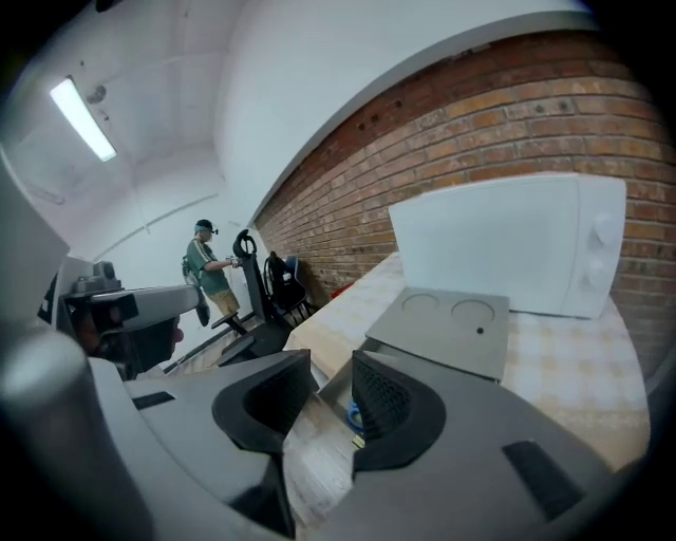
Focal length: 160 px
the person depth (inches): 56.5
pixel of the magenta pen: not visible
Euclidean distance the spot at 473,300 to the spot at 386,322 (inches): 7.4
